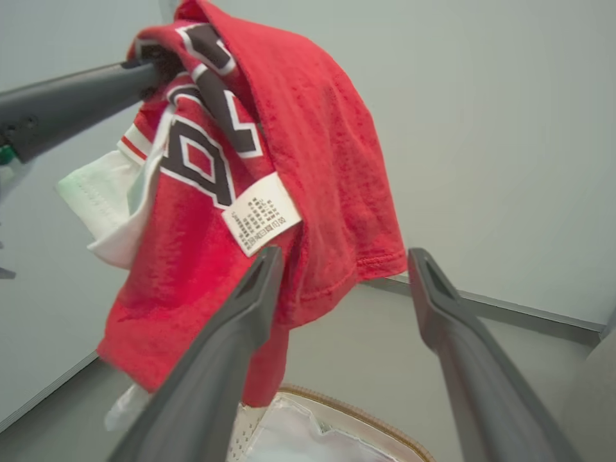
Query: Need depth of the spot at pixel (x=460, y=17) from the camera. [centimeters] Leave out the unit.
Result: 50.8
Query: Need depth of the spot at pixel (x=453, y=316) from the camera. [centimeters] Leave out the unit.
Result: 7.3
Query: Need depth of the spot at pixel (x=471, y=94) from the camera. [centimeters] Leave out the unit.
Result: 54.7
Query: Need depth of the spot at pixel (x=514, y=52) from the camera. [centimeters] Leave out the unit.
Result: 49.1
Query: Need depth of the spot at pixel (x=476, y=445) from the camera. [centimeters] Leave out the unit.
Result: 5.1
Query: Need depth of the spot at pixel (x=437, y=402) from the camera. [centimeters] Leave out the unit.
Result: 58.3
